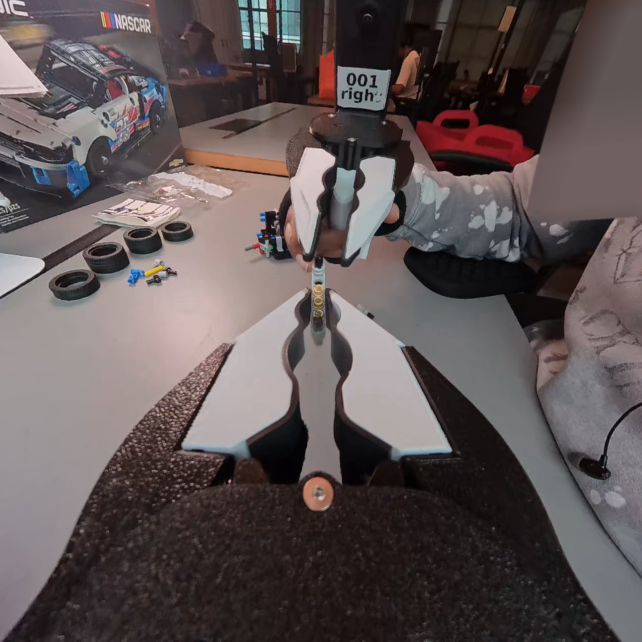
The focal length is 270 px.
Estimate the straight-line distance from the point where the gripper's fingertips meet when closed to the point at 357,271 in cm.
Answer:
24.4

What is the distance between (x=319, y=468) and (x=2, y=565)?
0.181 metres

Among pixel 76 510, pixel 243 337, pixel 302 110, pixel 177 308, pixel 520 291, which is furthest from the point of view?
pixel 302 110

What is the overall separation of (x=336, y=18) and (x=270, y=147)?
63.0 centimetres

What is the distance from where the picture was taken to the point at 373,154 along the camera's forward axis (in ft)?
0.655

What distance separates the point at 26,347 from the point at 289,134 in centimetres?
90.7

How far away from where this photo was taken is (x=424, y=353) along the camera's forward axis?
0.280 meters

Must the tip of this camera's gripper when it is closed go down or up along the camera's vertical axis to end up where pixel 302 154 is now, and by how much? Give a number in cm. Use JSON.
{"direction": "up", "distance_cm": 10.7}

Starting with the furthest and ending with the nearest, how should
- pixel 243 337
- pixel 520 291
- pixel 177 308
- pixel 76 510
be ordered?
1. pixel 520 291
2. pixel 177 308
3. pixel 76 510
4. pixel 243 337

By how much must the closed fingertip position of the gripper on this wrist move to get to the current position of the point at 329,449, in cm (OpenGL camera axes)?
(0.7, -11.2, -5.1)

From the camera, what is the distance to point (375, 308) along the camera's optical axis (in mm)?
328

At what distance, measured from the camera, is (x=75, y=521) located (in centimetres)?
16.3

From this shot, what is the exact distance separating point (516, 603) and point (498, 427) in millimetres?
227

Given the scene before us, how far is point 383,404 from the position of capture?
2.94 inches

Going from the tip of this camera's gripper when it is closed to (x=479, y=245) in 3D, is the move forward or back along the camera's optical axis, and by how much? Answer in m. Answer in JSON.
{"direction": "forward", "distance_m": 0.202}

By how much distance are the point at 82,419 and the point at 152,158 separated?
56.9 centimetres

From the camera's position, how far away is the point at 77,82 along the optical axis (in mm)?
412

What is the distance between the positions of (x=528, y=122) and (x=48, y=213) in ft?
4.830

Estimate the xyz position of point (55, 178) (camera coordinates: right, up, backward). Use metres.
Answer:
(-0.417, 0.225, -0.424)

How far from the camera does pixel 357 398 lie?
0.076 metres

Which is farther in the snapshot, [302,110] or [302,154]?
[302,110]

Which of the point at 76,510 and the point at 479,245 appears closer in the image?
the point at 76,510

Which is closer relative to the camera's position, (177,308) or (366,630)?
(366,630)

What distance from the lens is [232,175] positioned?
0.644 m

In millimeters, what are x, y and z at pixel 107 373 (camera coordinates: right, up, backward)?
(-189, -46, -238)

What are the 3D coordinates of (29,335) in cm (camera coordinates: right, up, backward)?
(-28.4, -1.4, -26.2)

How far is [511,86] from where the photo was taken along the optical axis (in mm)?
3372
